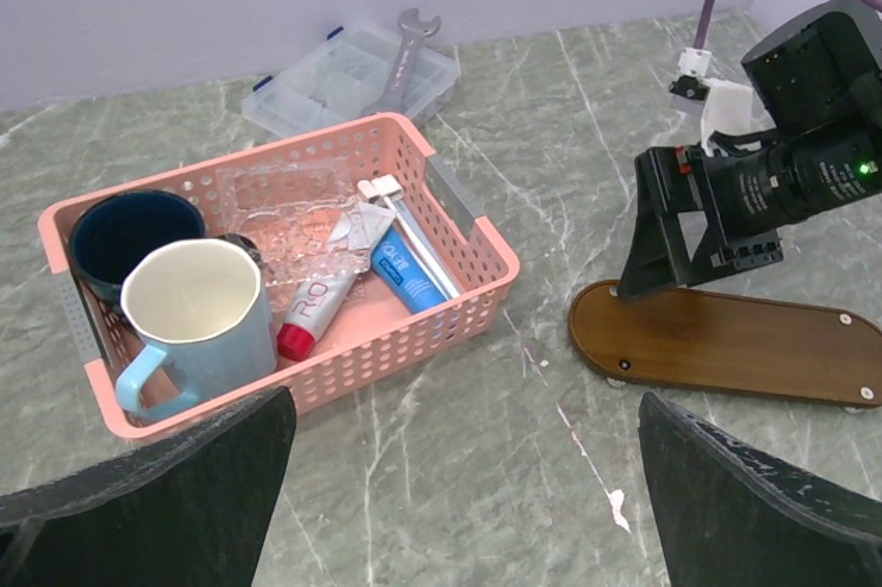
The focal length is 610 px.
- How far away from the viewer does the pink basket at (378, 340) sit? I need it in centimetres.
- roughly 43.0 cm
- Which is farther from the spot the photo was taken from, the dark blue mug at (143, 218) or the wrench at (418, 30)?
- the wrench
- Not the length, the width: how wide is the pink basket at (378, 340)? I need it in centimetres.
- roughly 29.9 cm
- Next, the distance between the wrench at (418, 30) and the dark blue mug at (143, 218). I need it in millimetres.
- roughly 389 mm
